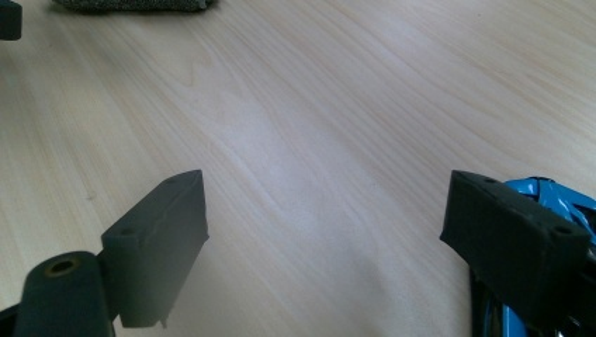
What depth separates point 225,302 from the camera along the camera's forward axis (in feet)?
0.488

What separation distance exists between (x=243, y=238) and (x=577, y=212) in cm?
16.2

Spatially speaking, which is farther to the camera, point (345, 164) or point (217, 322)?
point (345, 164)

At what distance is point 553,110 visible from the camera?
0.646ft

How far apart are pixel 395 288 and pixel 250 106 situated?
5.49 inches

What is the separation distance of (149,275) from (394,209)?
0.442 ft

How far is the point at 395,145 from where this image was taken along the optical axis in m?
0.188

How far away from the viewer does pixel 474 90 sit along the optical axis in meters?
0.206

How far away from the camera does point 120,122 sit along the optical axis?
0.658ft

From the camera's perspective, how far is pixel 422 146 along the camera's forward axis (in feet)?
0.614

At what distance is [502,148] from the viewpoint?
185mm

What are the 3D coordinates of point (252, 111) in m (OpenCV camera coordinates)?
(-0.030, -0.037, 0.202)

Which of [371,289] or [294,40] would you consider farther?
[294,40]

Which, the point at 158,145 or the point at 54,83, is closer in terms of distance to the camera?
the point at 158,145

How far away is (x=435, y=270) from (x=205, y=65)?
0.199m

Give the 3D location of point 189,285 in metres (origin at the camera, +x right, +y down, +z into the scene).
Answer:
(-0.054, 0.059, 0.153)

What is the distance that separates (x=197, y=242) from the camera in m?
0.086

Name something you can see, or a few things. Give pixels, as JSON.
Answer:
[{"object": "grey cloth", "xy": [132, 3]}]
